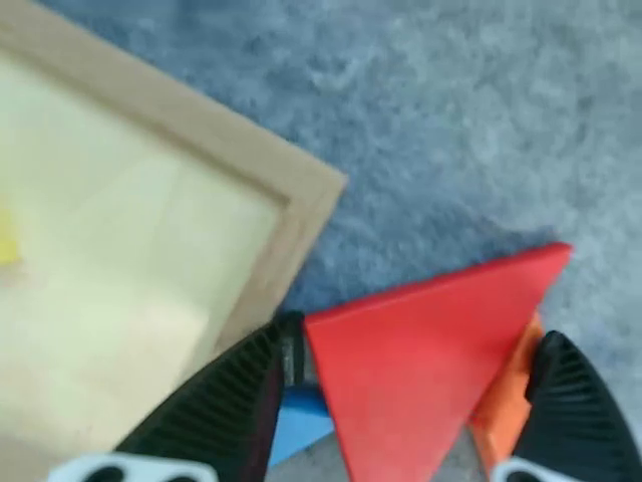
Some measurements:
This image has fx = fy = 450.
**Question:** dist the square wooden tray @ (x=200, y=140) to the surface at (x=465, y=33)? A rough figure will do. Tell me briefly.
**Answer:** roughly 6 cm

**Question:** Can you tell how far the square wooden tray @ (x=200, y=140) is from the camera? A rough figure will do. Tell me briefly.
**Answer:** It's 10 cm away.

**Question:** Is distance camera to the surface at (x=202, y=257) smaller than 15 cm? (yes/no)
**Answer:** yes

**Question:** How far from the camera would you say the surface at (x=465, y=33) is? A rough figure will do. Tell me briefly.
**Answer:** I'd say 10 cm.

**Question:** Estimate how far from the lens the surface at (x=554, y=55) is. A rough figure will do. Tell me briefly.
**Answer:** Looks like 10 cm.

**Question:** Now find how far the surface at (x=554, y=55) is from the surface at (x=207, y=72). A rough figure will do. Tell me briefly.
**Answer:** Estimated: 8 cm.

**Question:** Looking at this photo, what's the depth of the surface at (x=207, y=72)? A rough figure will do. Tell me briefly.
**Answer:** The camera is 10 cm from the surface at (x=207, y=72).

